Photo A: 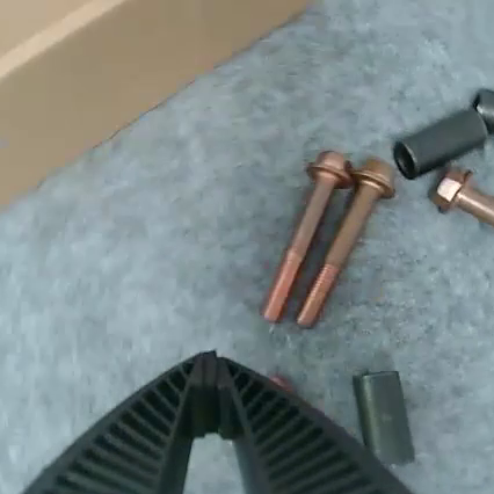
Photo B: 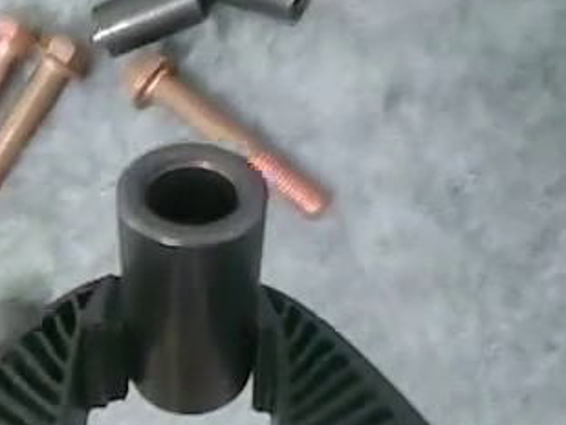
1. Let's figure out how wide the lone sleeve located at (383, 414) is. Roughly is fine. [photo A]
approximately 2 centimeters
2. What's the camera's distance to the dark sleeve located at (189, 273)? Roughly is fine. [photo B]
approximately 11 centimeters
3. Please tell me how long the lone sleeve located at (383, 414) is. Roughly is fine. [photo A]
approximately 3 centimeters
